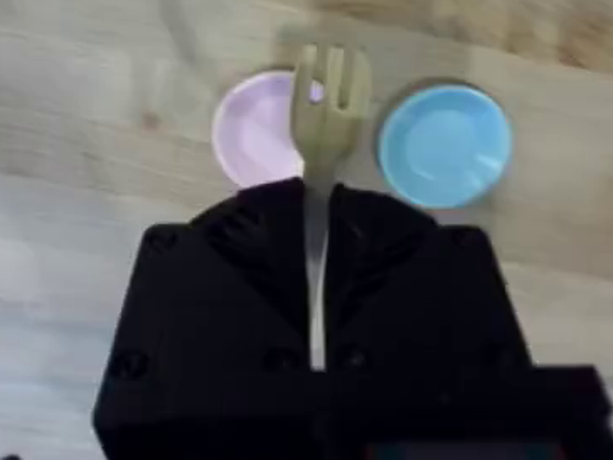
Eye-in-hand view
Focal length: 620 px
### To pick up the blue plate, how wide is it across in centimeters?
7.9

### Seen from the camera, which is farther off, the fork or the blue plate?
blue plate

